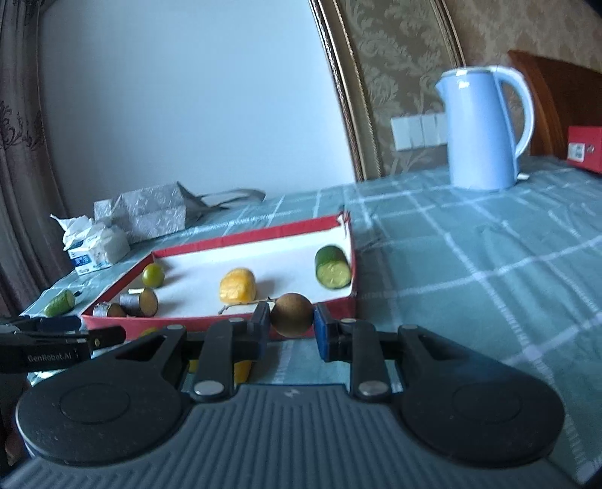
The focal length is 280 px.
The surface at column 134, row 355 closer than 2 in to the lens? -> No.
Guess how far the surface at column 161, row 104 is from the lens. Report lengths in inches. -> 32 in.
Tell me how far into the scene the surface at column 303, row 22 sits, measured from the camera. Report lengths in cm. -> Around 65 cm.
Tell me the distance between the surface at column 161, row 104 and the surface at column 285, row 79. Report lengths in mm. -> Straight line: 432 mm.
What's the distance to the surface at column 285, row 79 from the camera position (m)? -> About 0.73 m from the camera.
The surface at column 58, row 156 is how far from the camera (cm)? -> Close to 93 cm.
